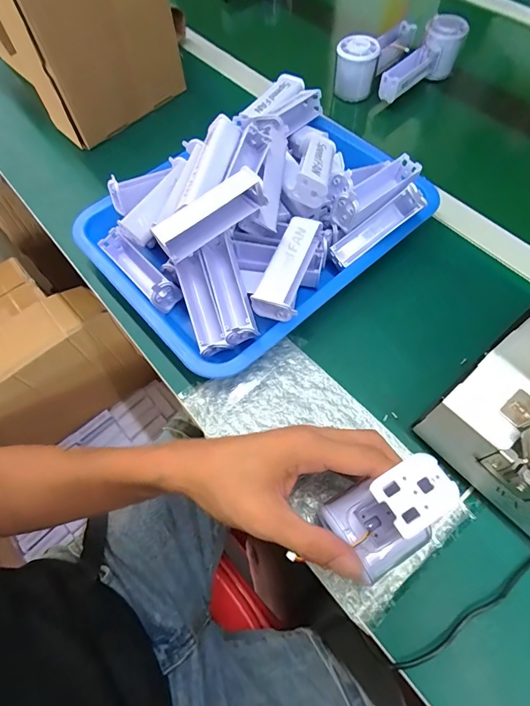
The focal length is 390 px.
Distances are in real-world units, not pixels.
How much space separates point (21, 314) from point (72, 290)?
0.393 ft

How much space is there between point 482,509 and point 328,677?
0.301m

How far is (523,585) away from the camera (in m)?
0.279

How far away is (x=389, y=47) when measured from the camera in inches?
21.72

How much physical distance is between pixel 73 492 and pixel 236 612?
322 mm

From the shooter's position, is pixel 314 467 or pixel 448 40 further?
pixel 448 40

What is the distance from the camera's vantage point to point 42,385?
32.32 inches

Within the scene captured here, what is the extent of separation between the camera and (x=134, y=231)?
0.389 meters

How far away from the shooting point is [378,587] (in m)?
0.282

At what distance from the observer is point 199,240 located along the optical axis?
334 millimetres

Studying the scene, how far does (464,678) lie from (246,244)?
1.277 ft

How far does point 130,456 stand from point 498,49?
4.628 feet

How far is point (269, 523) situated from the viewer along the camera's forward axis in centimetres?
24.0

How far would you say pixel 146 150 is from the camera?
57.1cm

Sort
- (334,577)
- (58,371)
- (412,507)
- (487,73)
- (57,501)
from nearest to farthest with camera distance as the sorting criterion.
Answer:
(412,507), (334,577), (57,501), (58,371), (487,73)

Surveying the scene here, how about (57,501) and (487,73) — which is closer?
(57,501)

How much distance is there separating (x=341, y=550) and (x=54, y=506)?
0.794 feet

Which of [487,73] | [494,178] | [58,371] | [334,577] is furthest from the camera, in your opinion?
[494,178]

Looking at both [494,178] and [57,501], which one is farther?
[494,178]

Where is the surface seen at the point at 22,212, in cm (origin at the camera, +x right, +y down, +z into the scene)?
(-65.4, -37.8, 103.9)

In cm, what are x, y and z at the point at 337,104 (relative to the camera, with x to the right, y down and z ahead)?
(11.1, -38.0, 59.0)

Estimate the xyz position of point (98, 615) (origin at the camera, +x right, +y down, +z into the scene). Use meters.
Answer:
(-0.155, 0.245, 0.361)

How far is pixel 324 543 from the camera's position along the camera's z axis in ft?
0.772
